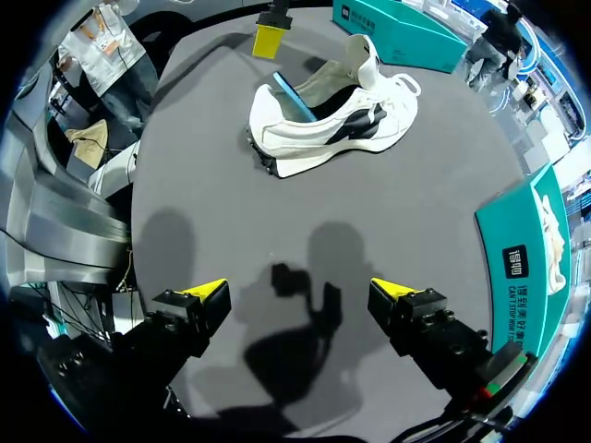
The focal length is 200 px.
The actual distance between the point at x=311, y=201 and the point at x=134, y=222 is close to 321 mm.
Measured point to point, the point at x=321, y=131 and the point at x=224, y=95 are 267 mm apart.
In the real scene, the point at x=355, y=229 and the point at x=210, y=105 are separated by 360 mm, point to point.
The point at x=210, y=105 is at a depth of 325 mm.
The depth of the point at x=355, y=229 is 252 mm.
